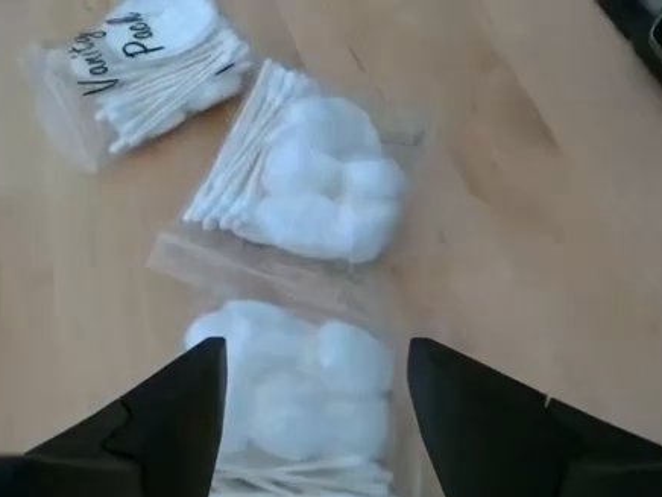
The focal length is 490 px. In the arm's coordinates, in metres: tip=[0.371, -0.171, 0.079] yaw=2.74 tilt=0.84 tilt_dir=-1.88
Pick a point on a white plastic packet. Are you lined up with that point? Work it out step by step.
White plastic packet: pixel (304, 187)
Where the gripper would land, going straight down: (327, 420)
Gap right in the image ≈ -0.004 m
Gap up in the image ≈ 0.086 m
Image right, in the arm's axes = (cos(yaw), sin(yaw)) = (cos(2.74), sin(2.74)) = (-0.920, 0.391)
Image up, in the arm's axes = (-sin(yaw), cos(yaw)) = (-0.391, -0.920)
Move = gap right * image right + gap up * image up = -0.004 * (-0.920, 0.391) + 0.086 * (-0.391, -0.920) = (-0.030, -0.081) m
Goal = tip + move = (0.371, -0.171) + (-0.030, -0.081) = (0.341, -0.252) m
Distance to move = sqrt((-0.030)^2 + (-0.081)^2) = 0.086 m
Lined up (within 0.02 m)? 0.086 >= 0.02, so no
